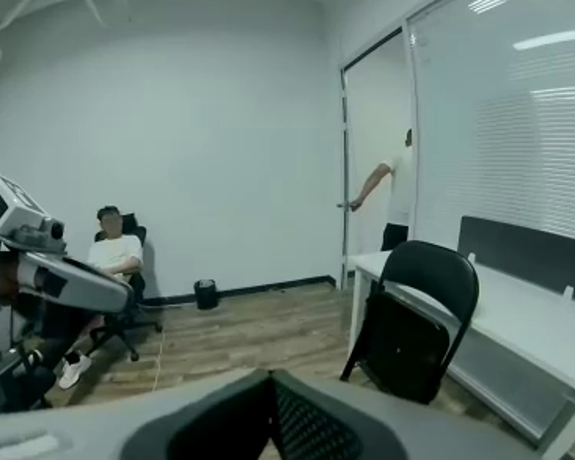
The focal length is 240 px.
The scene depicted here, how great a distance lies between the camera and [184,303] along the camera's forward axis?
2.264 m

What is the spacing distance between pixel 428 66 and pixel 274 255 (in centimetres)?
208.5

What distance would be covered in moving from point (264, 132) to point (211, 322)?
1.878m

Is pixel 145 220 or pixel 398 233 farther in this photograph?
pixel 145 220

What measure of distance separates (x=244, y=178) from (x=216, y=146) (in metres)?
0.405

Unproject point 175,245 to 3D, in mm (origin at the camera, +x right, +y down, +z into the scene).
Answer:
(-1098, 141, 2176)

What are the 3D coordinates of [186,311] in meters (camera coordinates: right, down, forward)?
(-0.995, 0.794, 2.122)

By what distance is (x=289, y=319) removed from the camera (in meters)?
2.011

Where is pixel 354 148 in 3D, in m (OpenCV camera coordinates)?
(0.640, -0.788, 2.218)

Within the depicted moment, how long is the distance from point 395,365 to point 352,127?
6.755 feet

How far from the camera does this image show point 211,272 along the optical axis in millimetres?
2324

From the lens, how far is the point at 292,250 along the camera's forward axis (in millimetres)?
2549

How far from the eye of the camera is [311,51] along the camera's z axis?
2.323 m

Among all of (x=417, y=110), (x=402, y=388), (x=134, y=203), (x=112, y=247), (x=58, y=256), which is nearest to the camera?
(x=58, y=256)

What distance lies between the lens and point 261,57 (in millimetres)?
2173

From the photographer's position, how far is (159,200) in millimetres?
2076

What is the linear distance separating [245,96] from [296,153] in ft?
2.469

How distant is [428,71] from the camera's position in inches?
50.85

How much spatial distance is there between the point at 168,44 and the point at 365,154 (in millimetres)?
2167

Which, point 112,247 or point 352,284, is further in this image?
point 352,284

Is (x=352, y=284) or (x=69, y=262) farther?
(x=352, y=284)

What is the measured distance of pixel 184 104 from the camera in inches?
79.74

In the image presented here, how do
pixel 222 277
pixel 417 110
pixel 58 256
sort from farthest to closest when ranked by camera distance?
pixel 222 277 > pixel 417 110 > pixel 58 256
